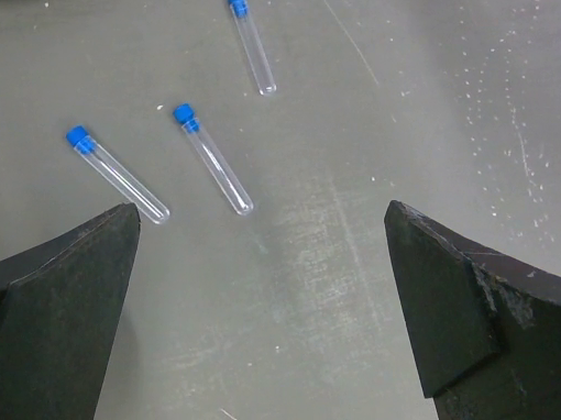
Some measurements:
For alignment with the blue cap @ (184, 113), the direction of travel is left.
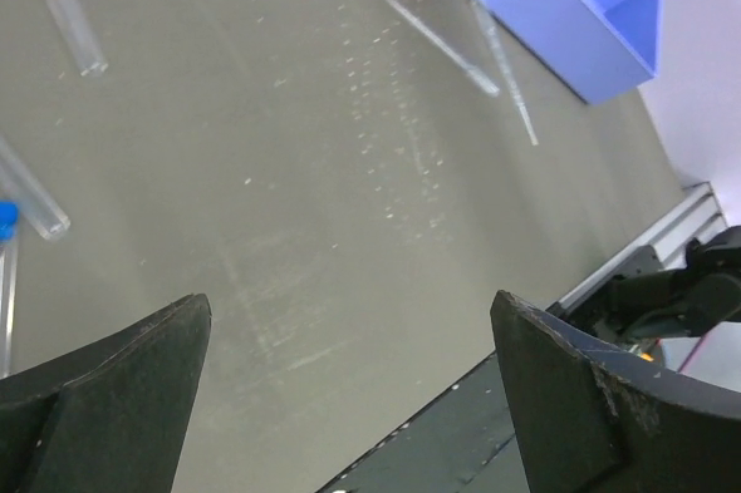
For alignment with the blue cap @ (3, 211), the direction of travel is left.
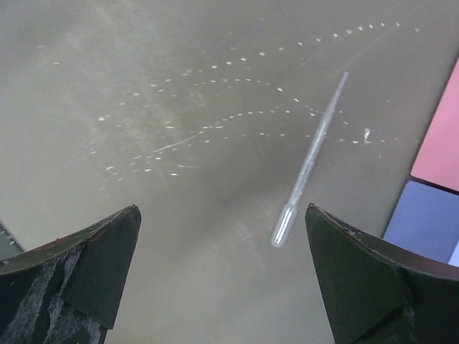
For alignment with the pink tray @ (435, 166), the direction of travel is right.
